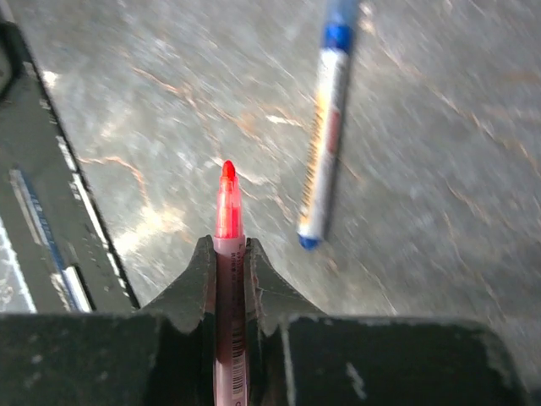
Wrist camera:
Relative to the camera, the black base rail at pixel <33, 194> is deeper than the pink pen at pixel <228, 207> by 16.6cm.
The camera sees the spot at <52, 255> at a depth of 28.4cm.
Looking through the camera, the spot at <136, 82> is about 22.8cm away.
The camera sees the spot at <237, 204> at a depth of 12.1cm.
